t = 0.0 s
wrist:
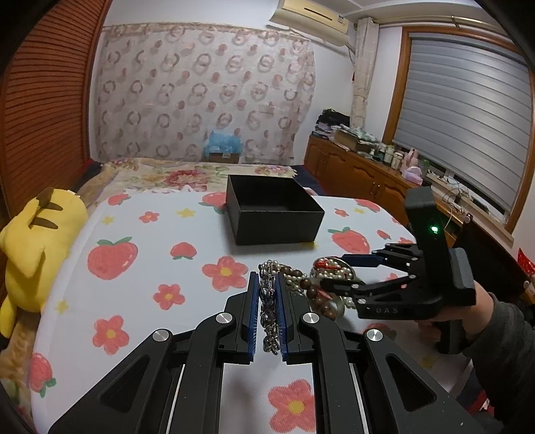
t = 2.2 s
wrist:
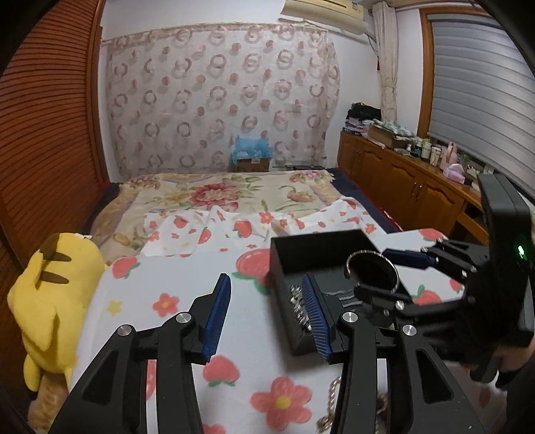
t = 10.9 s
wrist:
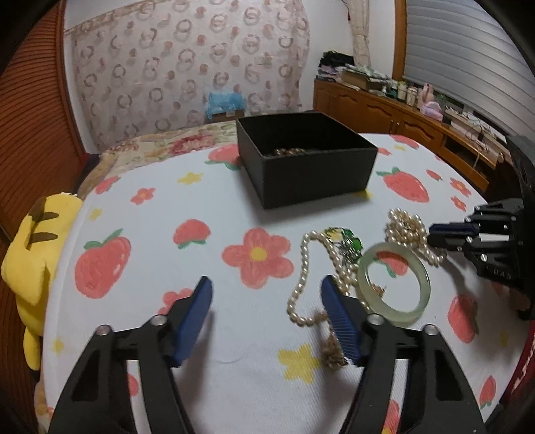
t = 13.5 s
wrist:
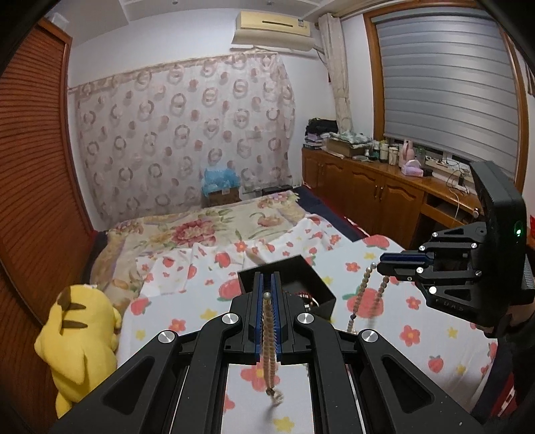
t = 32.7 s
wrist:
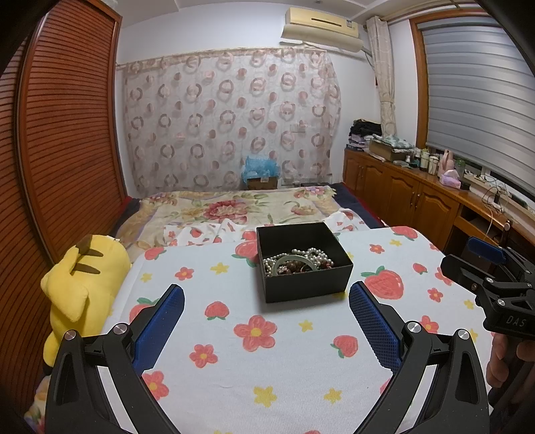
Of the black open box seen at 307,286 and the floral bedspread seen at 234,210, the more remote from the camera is the floral bedspread.
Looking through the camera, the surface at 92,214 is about 0.7 m away.
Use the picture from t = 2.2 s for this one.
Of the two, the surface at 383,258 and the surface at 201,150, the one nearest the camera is the surface at 383,258.
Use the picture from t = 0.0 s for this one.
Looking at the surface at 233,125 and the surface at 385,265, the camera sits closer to the surface at 385,265.
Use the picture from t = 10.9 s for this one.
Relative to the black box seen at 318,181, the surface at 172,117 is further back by 1.4 m.
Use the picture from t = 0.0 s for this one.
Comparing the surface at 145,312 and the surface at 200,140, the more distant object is the surface at 200,140.
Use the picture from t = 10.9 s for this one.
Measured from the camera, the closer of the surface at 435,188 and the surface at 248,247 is the surface at 248,247.
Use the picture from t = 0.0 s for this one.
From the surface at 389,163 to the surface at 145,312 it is 2.0 m.
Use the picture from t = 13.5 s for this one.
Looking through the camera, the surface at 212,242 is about 1.1 m away.
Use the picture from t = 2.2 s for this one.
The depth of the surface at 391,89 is 1.4 m.
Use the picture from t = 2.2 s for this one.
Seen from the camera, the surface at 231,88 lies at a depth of 1.5 m.
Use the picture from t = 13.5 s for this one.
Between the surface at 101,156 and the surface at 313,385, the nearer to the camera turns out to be the surface at 313,385.
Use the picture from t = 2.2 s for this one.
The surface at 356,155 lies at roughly 1.8 m from the camera.
